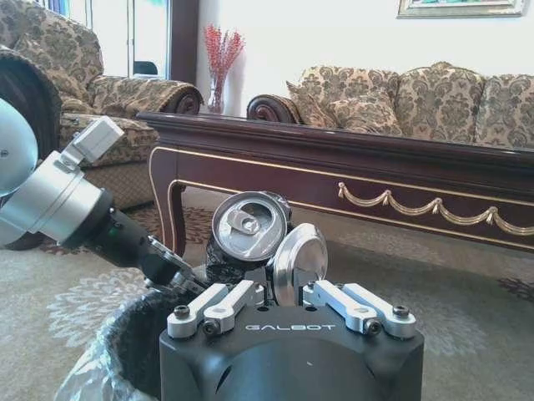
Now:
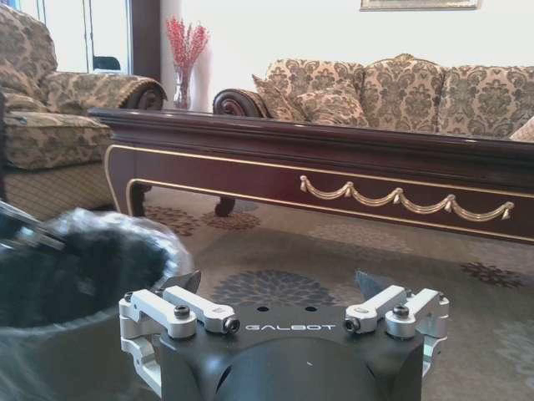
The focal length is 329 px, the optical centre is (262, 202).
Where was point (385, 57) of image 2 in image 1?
[419, 66]
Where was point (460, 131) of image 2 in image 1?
[499, 142]
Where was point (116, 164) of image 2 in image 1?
[157, 164]
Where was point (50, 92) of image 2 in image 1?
[96, 95]
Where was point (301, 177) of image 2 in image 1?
[339, 184]
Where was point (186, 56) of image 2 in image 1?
[221, 62]
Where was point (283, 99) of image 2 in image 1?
[316, 106]
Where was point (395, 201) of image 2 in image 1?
[434, 211]
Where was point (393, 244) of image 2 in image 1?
[425, 255]
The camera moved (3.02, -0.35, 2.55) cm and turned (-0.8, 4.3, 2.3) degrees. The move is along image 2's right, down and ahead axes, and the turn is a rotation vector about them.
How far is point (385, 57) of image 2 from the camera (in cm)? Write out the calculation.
In image 1: (419, 66)
Lens distortion: small
With the camera's turn undone = (419, 66) rotated by (0.8, -4.3, -2.3) degrees = (385, 59)
Parallax in y = 59 − 57 = 2 px, too small to triangulate
Estimated depth ≈ 255.3 cm
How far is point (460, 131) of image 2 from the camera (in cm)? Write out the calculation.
In image 1: (499, 142)
Lens distortion: small
With the camera's turn undone = (499, 142) rotated by (0.8, -4.3, -2.3) degrees = (461, 132)
Parallax in x = 461 − 460 = 1 px, too small to triangulate
Estimated depth ≈ 213.7 cm
